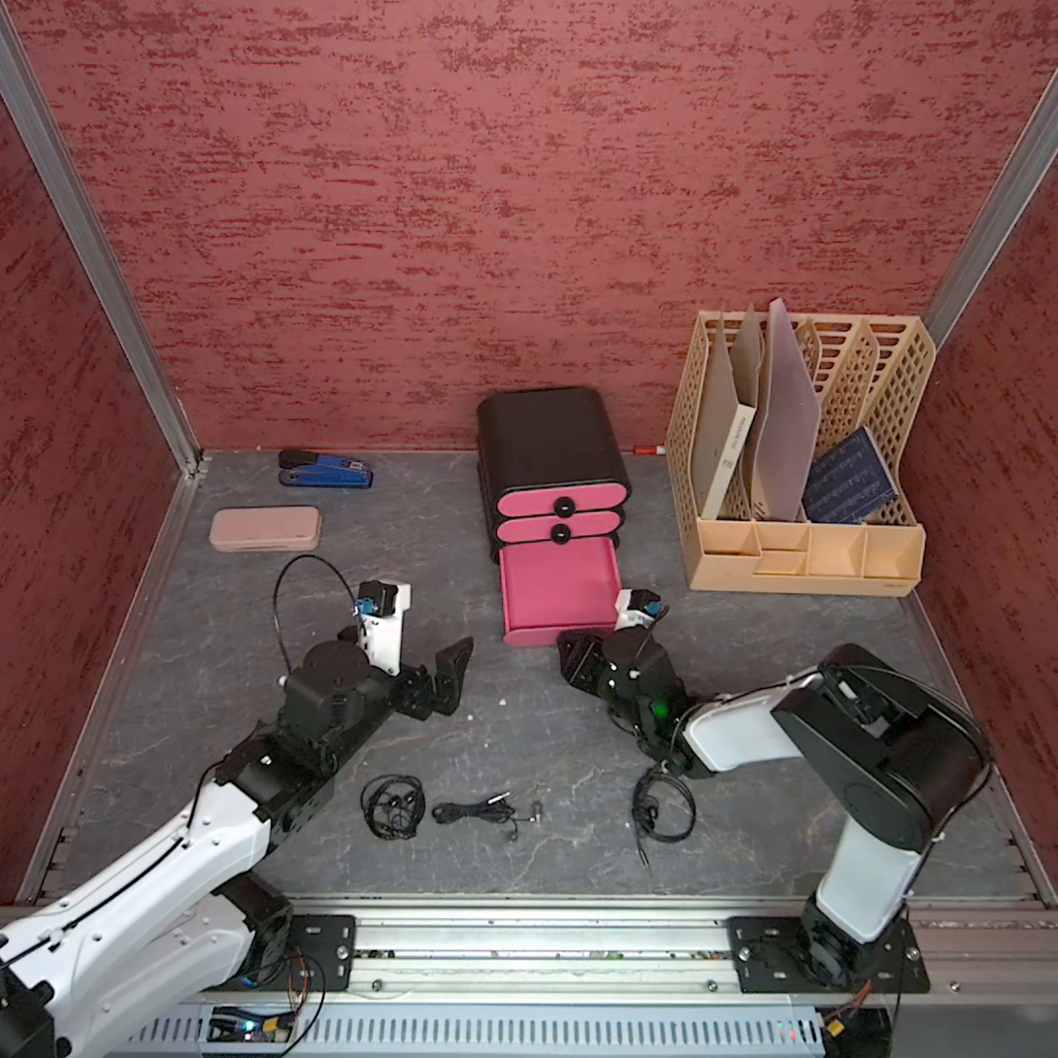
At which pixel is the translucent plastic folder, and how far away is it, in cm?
(786, 429), 104.9 cm
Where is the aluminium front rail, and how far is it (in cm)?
(643, 957), 76.8 cm
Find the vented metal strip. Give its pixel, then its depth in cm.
(317, 1032), 71.5 cm
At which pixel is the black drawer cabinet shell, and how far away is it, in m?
(553, 436), 1.048 m
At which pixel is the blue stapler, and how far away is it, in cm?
(307, 469), 119.5 cm
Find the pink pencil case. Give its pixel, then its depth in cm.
(231, 528), 110.4 cm
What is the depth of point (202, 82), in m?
0.812
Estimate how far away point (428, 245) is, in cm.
96.2
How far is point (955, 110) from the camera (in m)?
0.838
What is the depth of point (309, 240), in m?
0.957
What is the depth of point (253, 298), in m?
1.033
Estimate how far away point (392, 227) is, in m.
0.944
